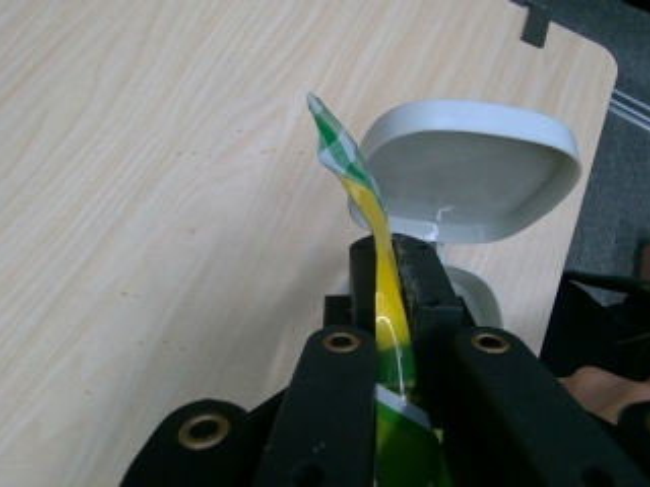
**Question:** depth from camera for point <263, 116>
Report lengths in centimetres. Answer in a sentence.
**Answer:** The range from the camera to point <263, 116> is 32.8 cm.

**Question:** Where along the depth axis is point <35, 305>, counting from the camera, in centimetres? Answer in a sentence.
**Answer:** Measured from the camera, point <35, 305> is 26.9 cm away.

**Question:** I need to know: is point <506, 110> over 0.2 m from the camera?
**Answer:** no

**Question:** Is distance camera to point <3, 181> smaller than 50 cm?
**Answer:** yes

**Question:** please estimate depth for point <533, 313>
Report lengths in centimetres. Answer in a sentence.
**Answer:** In camera coordinates, point <533, 313> has a depth of 29.9 cm.

